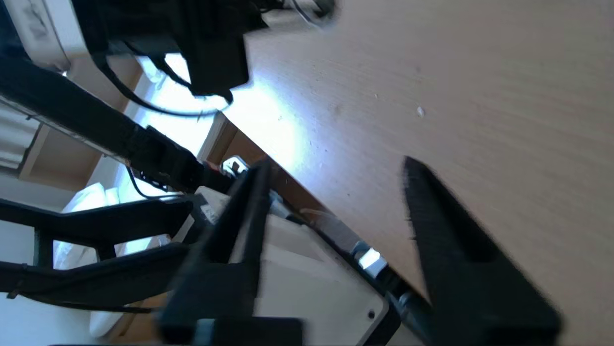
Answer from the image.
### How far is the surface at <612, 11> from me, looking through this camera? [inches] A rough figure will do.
11 in

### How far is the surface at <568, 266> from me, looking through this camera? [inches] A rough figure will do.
11 in

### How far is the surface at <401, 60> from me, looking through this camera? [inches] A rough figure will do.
17 in

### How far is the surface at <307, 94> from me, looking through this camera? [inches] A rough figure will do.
23 in

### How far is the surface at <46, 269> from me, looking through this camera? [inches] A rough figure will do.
9 in

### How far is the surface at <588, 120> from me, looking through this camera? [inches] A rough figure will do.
11 in

